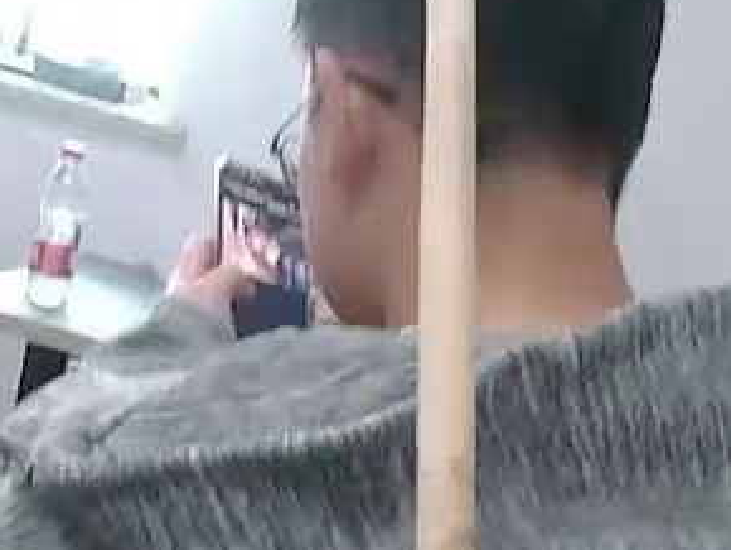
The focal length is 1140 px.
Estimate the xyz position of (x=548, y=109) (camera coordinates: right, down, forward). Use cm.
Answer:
(7.4, -6.7, 46.9)

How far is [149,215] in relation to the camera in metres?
2.18

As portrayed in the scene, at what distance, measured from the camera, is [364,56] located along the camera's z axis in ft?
1.60

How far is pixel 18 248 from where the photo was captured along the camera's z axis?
219.0 centimetres

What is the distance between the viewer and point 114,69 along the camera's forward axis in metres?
2.18

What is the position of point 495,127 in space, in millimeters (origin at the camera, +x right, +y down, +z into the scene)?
(53, -60, 468)

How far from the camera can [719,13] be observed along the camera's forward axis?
5.985 feet

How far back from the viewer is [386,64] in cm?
48.2

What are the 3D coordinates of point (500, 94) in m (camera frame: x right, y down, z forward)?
(0.054, -0.072, 0.464)

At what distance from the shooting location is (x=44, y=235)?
5.834 ft

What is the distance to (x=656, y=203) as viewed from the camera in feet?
6.06

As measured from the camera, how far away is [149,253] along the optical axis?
2.18m
